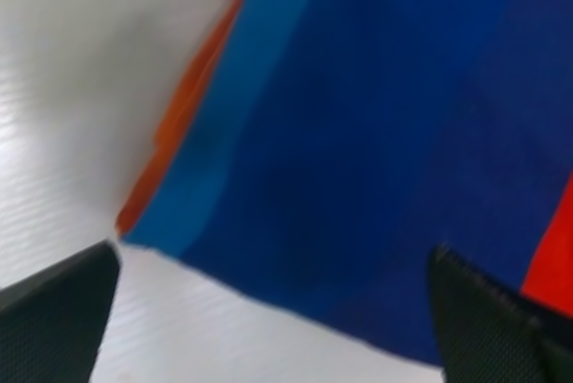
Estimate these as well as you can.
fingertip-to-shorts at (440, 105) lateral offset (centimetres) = right: 6.7
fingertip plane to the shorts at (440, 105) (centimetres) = 8.6
